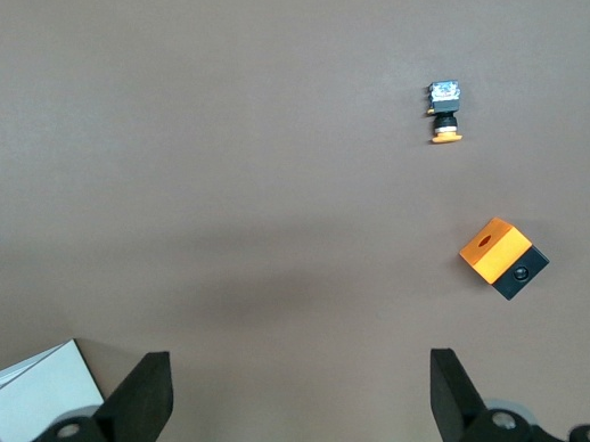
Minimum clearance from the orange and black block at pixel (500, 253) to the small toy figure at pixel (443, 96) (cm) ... 11
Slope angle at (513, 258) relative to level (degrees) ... 2
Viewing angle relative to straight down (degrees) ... 13
